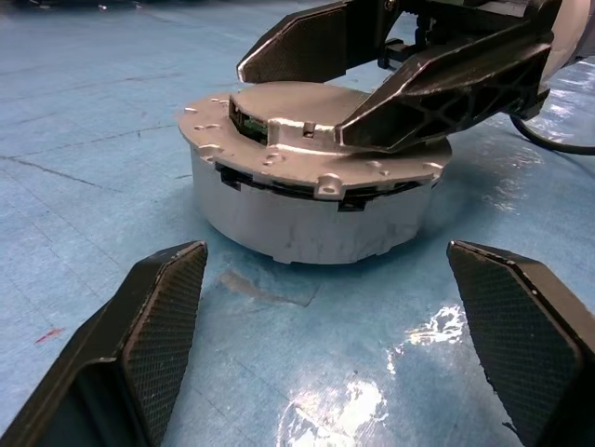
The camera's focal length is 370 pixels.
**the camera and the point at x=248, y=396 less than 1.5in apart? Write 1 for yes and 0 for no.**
0

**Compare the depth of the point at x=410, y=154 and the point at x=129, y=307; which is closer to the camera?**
The point at x=129, y=307

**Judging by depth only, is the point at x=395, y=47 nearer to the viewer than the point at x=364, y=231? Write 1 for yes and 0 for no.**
0

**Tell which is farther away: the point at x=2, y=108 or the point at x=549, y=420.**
The point at x=2, y=108

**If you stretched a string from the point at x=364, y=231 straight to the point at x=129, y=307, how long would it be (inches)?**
About 2.8in

